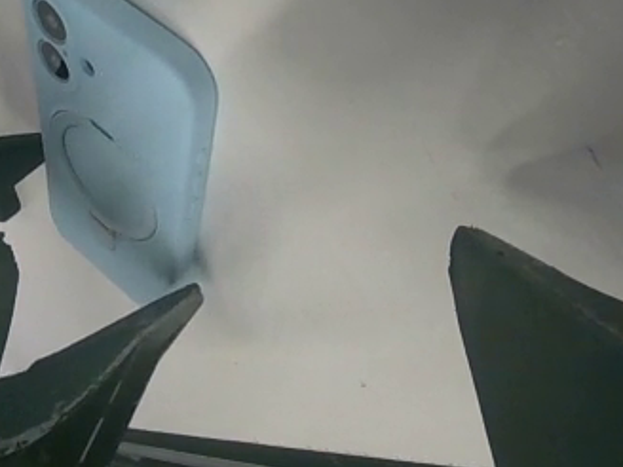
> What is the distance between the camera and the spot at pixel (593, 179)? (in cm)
About 14.7 centimetres.
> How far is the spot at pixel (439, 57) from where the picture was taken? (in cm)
About 15.1 centimetres.
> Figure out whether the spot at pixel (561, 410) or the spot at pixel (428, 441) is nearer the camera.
The spot at pixel (561, 410).
